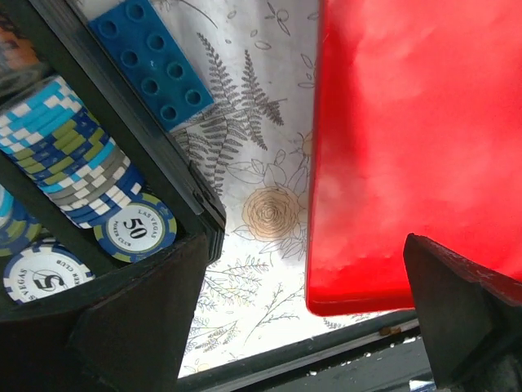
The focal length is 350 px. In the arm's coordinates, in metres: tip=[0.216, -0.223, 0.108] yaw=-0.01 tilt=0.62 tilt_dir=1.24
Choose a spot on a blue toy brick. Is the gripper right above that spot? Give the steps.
Blue toy brick: at (130, 32)
Spot straight below the gripper: (277, 187)
Error right in the image ≈ -0.076 m
Error up in the image ≈ 0.091 m
Image right, in the arm's axes = (cos(yaw), sin(yaw)) = (cos(-0.01), sin(-0.01)) = (1.000, -0.010)
Image up, in the arm's axes = (-sin(yaw), cos(yaw)) = (0.010, 1.000)
Move = error right × image right + error up × image up = -0.076 × (1.000, -0.010) + 0.091 × (0.010, 1.000) = (-0.075, 0.092) m
Goal = tip + move = (0.216, -0.223) + (-0.075, 0.092) = (0.141, -0.131) m
Length of the move = √((-0.075)² + 0.092²) = 0.119 m
Lined up (within 0.02 m)? 0.119 ≥ 0.02, so no
